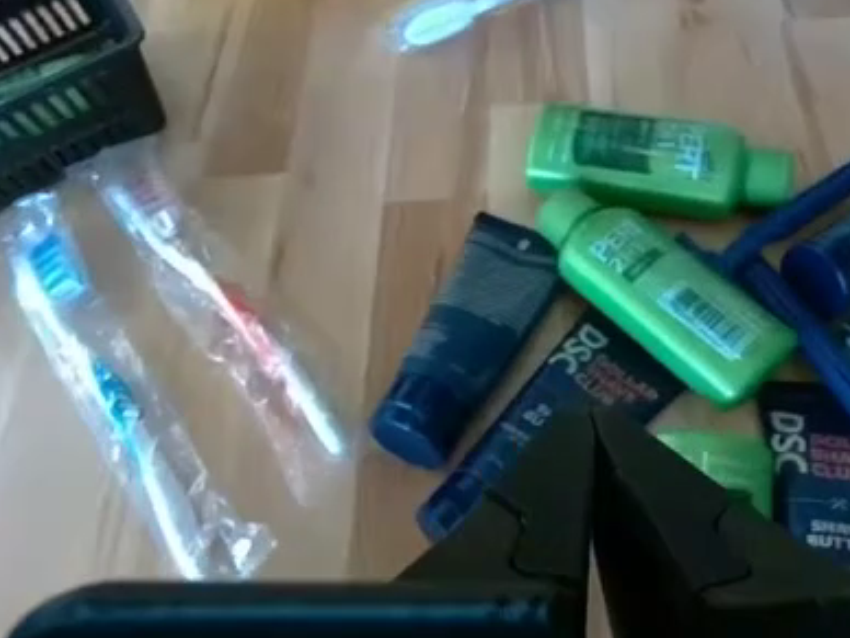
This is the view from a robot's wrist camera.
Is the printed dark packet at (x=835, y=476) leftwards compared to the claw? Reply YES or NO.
NO.
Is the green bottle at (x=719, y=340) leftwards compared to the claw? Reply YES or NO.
NO.
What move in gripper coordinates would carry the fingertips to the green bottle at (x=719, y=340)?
2.0 in right; 0.9 in down; 4.3 in forward.
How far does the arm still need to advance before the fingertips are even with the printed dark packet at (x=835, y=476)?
3.3 in.
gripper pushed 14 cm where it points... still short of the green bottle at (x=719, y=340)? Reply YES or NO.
NO.
